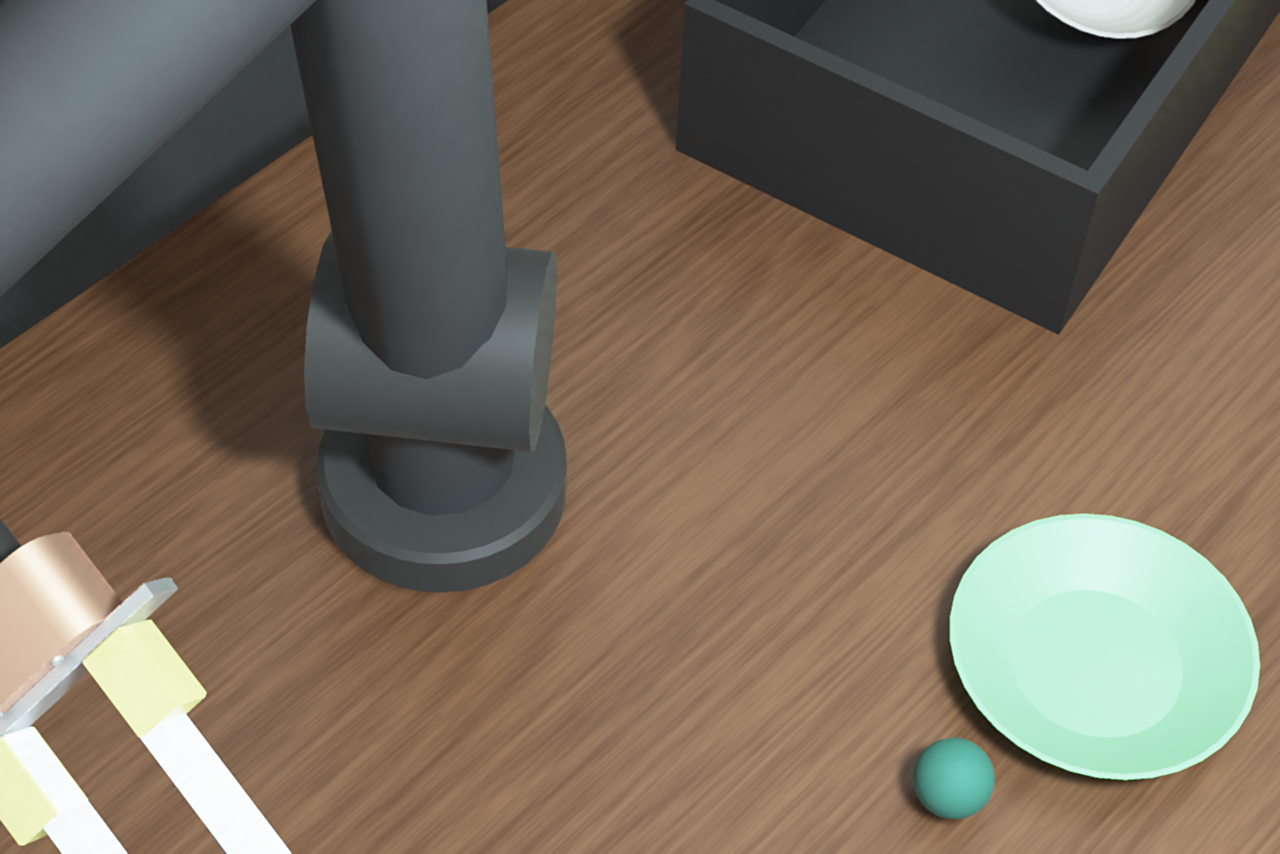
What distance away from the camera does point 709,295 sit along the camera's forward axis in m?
1.348

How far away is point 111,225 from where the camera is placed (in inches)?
60.08

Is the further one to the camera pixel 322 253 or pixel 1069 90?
pixel 1069 90

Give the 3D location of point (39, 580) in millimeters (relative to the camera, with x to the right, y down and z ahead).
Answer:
(-220, 56, 850)

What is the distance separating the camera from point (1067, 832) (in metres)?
1.149

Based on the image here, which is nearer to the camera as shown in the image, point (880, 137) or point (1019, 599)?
point (1019, 599)

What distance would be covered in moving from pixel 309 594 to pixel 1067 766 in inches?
15.69

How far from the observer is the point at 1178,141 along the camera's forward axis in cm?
139.2

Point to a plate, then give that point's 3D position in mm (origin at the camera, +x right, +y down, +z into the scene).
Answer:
(1104,646), at (242, 114, 1209)

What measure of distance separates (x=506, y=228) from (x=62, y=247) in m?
0.320

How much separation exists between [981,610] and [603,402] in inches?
9.61

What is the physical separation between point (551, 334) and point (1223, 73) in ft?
1.627

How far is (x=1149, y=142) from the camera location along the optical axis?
51.45 inches

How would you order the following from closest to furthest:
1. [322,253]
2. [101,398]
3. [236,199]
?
[322,253] < [101,398] < [236,199]

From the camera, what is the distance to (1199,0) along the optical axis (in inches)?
59.28

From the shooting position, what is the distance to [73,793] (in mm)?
877

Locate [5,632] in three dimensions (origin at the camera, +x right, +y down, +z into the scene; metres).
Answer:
(-0.233, 0.075, 0.854)

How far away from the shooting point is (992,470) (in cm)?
128.0
